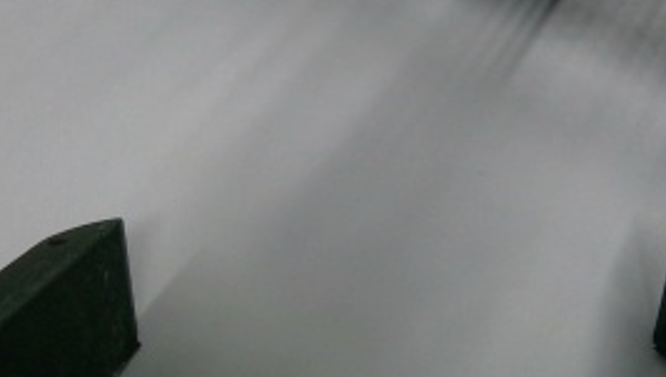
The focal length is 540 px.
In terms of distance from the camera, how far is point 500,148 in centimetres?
15.4

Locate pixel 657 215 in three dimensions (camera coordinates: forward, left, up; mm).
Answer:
(144, -88, -7)

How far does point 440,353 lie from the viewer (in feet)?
0.42

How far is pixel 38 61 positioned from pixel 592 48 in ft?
0.57

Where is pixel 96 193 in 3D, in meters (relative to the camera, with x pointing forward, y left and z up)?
(0.148, 0.064, -0.001)

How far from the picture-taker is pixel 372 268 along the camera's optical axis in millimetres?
137

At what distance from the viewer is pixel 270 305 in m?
0.13

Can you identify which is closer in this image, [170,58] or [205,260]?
[205,260]

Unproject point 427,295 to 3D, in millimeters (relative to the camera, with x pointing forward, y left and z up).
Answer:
(134, -24, -27)

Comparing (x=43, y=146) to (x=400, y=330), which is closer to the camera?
(x=400, y=330)

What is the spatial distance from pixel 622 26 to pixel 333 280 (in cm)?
12.9

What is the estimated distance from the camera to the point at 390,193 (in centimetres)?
14.7

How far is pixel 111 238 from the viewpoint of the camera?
9.0cm

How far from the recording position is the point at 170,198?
14.8cm

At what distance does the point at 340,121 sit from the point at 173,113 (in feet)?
0.16

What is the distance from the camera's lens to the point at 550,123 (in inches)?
6.22

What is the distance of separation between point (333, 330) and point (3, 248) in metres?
0.09

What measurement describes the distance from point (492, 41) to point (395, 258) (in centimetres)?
8.2

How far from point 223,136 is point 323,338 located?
6.5 cm

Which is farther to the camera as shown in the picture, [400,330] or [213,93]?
[213,93]

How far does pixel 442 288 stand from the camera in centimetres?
13.4
